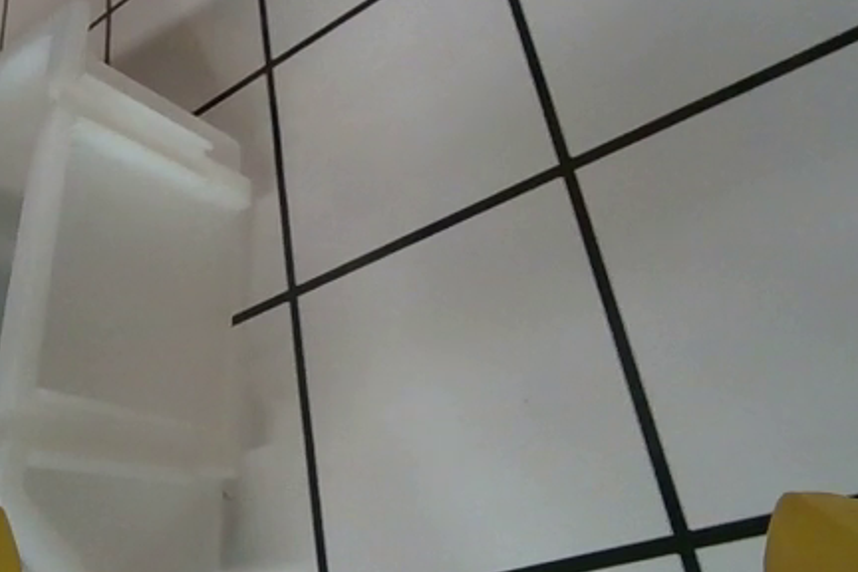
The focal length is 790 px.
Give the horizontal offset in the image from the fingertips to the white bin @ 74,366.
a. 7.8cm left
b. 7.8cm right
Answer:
a
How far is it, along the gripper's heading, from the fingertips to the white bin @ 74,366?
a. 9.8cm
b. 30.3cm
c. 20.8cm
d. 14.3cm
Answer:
a
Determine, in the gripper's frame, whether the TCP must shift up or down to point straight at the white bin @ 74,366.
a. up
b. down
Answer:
b
